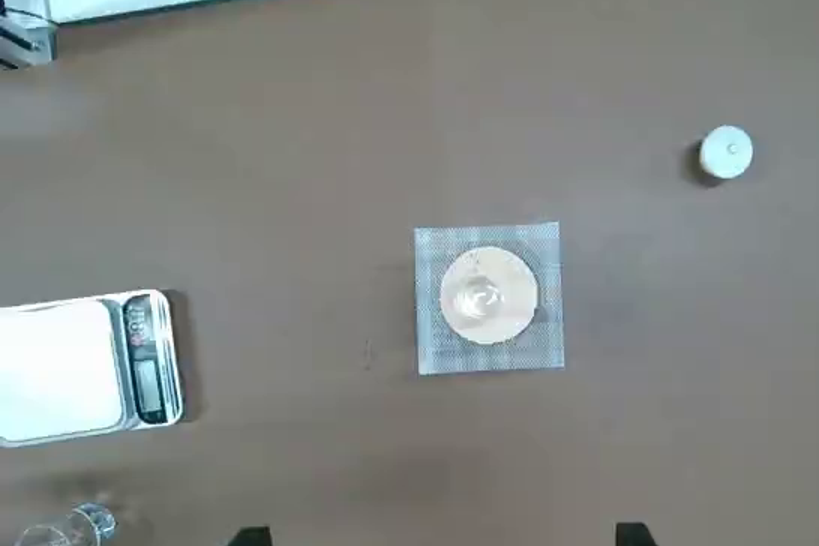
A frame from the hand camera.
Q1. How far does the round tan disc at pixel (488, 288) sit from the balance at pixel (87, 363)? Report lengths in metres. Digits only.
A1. 0.441

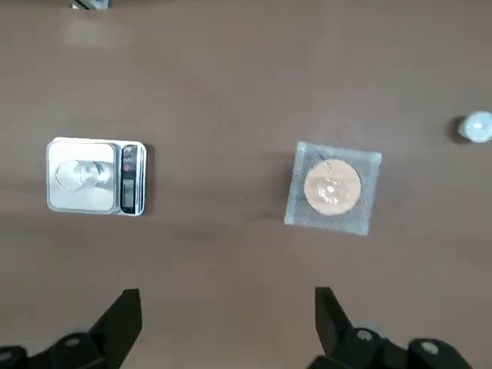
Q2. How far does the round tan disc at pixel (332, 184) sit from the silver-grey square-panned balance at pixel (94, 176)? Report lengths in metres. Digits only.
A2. 0.450

